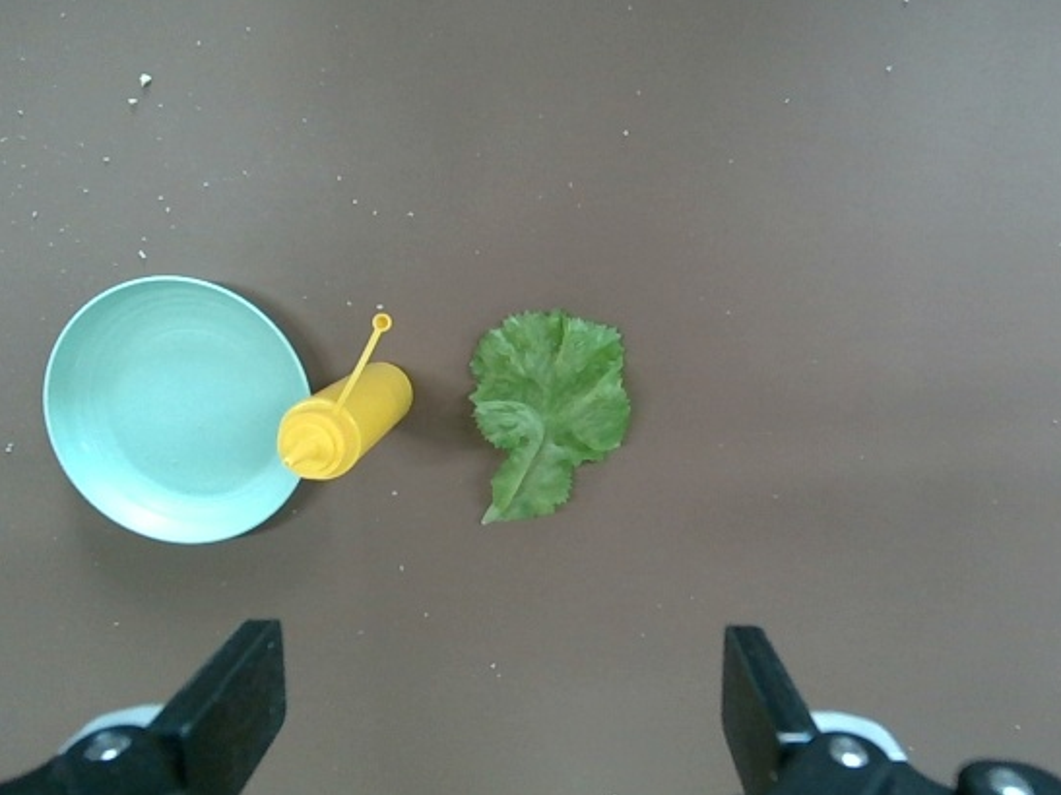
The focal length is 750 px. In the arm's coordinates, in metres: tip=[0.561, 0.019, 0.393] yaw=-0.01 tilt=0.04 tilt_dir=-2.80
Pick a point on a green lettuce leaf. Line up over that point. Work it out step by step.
Green lettuce leaf: at (551, 406)
Going straight down, the gripper lands at: (558, 384)
Gap right in the image: about -0.006 m
Gap up in the image: about -0.017 m
Image right, in the arm's axes = (cos(yaw), sin(yaw)) = (cos(-0.01), sin(-0.01)) = (1.000, -0.010)
Image up, in the arm's axes = (-sin(yaw), cos(yaw)) = (0.010, 1.000)
Move = gap right * image right + gap up * image up = -0.006 * (1.000, -0.010) + (-0.017) * (0.010, 1.000) = (-0.006, -0.017) m
Goal = tip + move = (0.561, 0.019) + (-0.006, -0.017) = (0.555, 0.002) m
Length of the move = sqrt((-0.006)^2 + (-0.017)^2) = 0.018 m
Lined up to begin with (within 0.02 m)? 0.018 < 0.02, so yes
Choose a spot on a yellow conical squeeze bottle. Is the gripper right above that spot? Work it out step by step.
Yellow conical squeeze bottle: at (332, 425)
Going straight down, the gripper lands at: (558, 384)
Gap right in the image: about -0.120 m
Gap up in the image: about -0.002 m
Image right, in the arm's axes = (cos(yaw), sin(yaw)) = (cos(-0.01), sin(-0.01)) = (1.000, -0.010)
Image up, in the arm's axes = (-sin(yaw), cos(yaw)) = (0.010, 1.000)
Move = gap right * image right + gap up * image up = -0.120 * (1.000, -0.010) + (-0.002) * (0.010, 1.000) = (-0.120, -0.001) m
Goal = tip + move = (0.561, 0.019) + (-0.120, -0.001) = (0.441, 0.018) m
Length of the move = sqrt((-0.120)^2 + (-0.001)^2) = 0.120 m
Lined up (within 0.02 m)? 0.120 >= 0.02, so no
